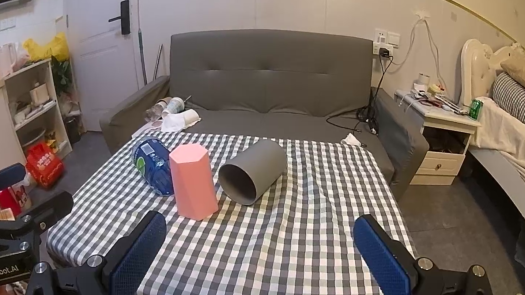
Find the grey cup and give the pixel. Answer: (253, 171)
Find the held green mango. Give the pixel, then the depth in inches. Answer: Can't see any held green mango
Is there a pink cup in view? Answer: Yep
